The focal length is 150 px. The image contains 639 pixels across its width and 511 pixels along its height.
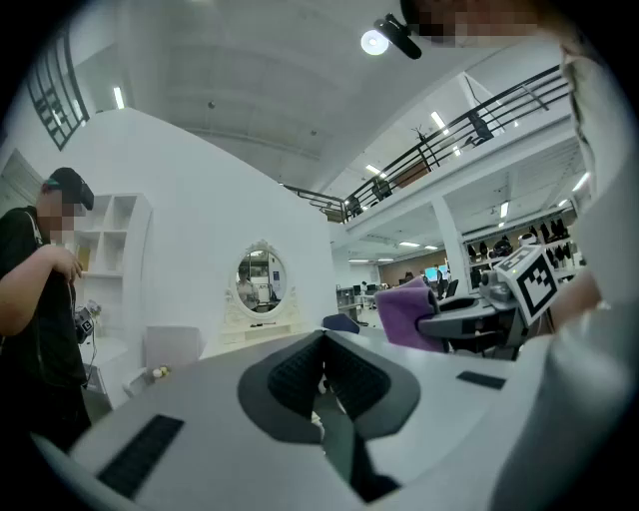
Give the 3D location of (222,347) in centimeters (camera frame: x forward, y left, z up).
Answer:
(83.5, 66.5, -63.0)

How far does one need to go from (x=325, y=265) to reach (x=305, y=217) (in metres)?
0.61

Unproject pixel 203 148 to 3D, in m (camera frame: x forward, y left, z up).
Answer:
(1.216, 1.293, 1.206)

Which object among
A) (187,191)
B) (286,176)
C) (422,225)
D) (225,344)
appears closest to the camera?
(225,344)

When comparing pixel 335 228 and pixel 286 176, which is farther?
pixel 286 176

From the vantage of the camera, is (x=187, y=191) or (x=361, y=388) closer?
(x=361, y=388)

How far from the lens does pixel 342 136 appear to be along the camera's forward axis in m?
3.31

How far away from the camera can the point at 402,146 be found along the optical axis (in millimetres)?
3246

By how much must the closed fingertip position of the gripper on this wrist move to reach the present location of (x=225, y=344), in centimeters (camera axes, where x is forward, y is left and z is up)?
(78.7, 69.0, -59.1)

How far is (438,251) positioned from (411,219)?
3922 mm

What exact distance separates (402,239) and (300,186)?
4.04 m

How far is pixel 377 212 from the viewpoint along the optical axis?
3.02 meters

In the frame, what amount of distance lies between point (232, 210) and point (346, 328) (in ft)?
5.33

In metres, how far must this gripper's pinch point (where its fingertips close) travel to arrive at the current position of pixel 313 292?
1.44

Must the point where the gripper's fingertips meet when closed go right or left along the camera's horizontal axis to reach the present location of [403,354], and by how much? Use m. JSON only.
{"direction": "right", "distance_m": 0.038}

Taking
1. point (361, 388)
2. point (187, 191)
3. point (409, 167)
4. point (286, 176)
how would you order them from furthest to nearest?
point (286, 176) > point (409, 167) > point (187, 191) > point (361, 388)

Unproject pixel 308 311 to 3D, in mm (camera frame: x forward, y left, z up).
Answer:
(1427, 111, -549)

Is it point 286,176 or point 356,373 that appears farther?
point 286,176

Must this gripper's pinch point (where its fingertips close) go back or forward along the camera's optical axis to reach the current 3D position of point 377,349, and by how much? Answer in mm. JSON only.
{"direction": "back", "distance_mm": 34}

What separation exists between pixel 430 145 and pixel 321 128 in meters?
2.60

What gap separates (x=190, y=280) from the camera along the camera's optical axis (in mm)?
993

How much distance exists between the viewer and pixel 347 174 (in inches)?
179.46

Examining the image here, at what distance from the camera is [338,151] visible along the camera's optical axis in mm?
3750

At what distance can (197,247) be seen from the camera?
1070 millimetres

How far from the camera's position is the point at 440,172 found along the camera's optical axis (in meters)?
1.86

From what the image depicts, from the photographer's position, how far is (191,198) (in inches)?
43.29

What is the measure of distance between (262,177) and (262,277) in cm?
111.9
